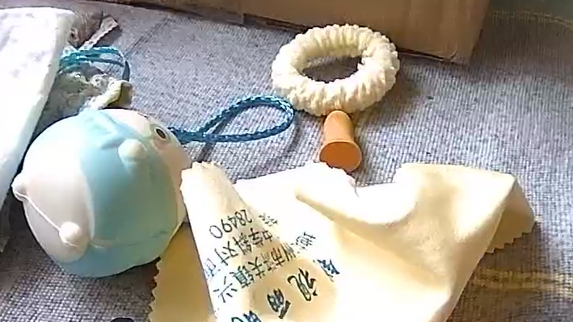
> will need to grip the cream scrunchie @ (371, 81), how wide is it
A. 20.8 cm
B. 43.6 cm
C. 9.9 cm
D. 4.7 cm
D. 4.7 cm
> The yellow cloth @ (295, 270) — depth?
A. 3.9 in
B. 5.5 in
B. 5.5 in
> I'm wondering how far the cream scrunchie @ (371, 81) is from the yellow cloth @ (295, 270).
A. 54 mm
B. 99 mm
B. 99 mm
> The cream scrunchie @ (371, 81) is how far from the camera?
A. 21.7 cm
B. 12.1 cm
A. 21.7 cm
